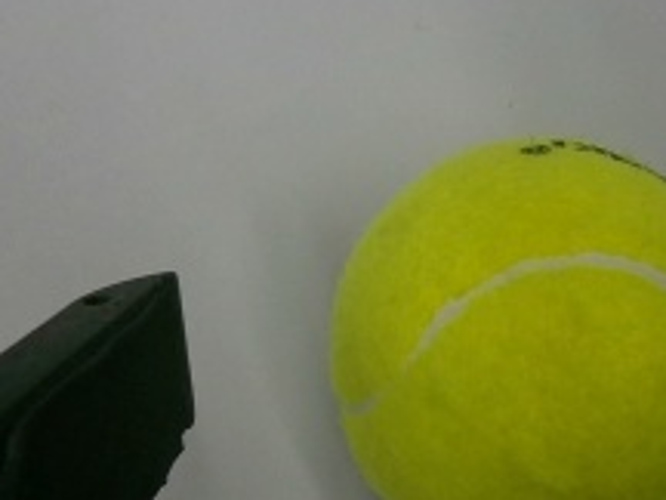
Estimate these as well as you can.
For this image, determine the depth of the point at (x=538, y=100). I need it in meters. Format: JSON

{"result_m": 0.140}

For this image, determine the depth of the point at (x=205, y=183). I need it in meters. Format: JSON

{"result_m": 0.148}

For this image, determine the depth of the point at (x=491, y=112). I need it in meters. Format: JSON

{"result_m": 0.142}

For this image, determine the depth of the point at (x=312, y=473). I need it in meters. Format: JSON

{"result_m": 0.141}

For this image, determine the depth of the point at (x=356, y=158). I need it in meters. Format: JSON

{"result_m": 0.145}

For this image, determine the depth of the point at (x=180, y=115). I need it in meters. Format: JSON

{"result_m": 0.150}

